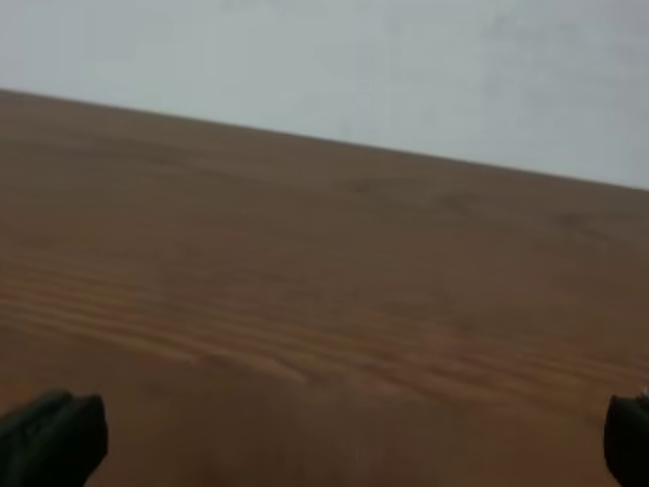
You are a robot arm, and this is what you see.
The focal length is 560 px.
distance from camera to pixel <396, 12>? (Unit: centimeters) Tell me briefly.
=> In camera coordinates, pixel <396, 12> has a depth of 54.0 cm.
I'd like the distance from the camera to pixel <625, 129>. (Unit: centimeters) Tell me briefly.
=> Pixel <625, 129> is at a depth of 56.2 cm.
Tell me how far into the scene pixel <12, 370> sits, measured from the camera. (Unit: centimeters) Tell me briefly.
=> The image puts pixel <12, 370> at a depth of 31.2 cm.
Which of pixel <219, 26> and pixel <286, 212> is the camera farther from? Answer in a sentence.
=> Of the two, pixel <219, 26> and pixel <286, 212>, the farther is pixel <219, 26>.
